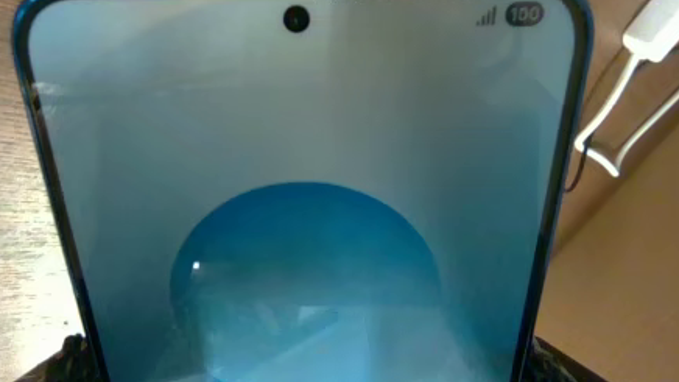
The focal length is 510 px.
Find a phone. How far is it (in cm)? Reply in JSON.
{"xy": [304, 125], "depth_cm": 7.2}
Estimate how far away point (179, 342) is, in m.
0.09
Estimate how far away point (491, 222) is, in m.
0.08
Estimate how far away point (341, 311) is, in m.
0.09
